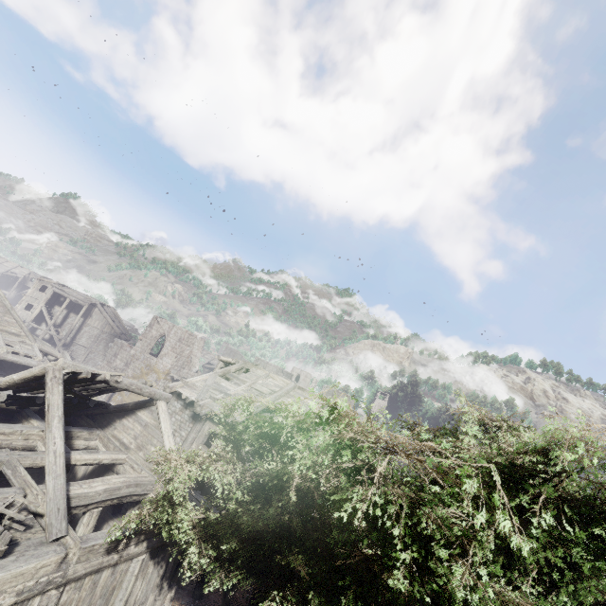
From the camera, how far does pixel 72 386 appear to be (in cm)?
1229

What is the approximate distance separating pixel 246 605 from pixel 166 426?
8130mm

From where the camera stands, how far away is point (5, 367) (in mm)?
24828

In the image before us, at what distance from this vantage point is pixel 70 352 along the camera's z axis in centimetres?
3962

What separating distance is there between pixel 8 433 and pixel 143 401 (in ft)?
14.9

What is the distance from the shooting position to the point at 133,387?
41.7 feet

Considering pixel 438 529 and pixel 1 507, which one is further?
pixel 1 507

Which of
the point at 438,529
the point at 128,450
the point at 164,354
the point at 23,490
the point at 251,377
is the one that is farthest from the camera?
the point at 164,354

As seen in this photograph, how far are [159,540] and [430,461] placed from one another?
10757 millimetres

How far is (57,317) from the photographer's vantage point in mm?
39844

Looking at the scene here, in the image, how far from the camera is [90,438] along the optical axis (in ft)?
45.0

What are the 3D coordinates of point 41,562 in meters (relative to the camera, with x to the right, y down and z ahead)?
(-5.88, 5.84, 6.81)

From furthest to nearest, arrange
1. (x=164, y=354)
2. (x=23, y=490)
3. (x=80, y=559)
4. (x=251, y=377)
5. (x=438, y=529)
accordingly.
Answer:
(x=164, y=354) > (x=251, y=377) > (x=23, y=490) > (x=80, y=559) > (x=438, y=529)

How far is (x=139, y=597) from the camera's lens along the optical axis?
31.4 ft

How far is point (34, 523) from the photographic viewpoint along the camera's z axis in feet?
25.6

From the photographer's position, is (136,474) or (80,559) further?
(136,474)

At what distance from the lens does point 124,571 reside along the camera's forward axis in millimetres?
8844

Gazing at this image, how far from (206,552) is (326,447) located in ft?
20.8

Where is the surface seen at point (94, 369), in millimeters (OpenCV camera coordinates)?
(-7860, 2513, 11406)

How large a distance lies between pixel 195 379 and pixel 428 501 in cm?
1782

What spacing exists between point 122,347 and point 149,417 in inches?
1118

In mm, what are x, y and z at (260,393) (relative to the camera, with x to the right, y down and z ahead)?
(-2616, 5614, 18812)

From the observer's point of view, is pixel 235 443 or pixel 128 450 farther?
pixel 128 450
